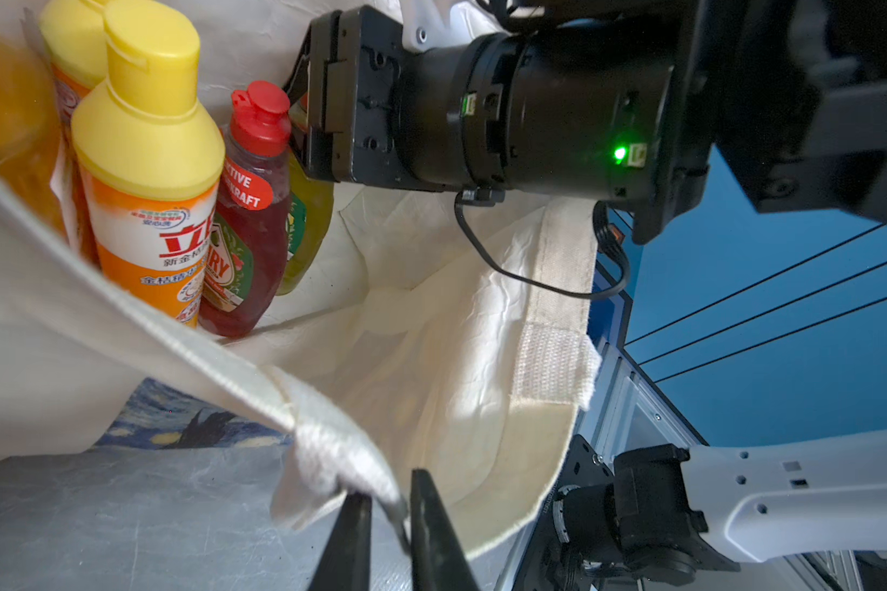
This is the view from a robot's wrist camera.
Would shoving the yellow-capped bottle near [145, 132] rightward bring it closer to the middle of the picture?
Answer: Yes
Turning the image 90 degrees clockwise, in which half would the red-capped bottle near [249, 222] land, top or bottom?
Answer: Top
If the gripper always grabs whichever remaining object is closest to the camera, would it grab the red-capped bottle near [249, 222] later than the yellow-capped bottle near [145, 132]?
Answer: Yes
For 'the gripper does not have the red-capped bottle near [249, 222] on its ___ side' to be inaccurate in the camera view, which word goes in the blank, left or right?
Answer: Left
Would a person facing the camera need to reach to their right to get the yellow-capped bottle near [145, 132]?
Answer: Yes
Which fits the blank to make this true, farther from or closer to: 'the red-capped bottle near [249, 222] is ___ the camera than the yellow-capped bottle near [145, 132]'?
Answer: Farther from
